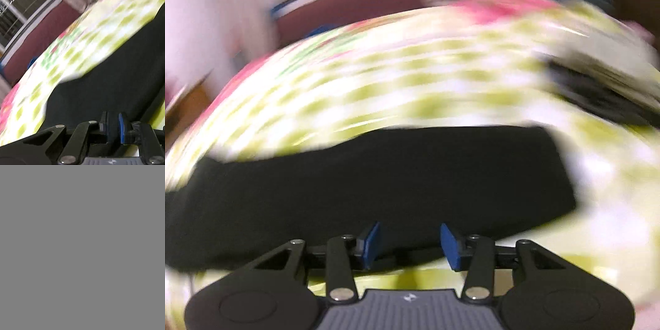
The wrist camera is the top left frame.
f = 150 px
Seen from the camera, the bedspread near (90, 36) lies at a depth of 0.62 m.
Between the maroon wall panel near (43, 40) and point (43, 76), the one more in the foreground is point (43, 76).
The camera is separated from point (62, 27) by 2.14 m.
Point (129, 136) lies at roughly 0.09 m from the camera.
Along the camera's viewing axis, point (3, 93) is 2.21 m out.
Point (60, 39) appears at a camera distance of 1.16 m.
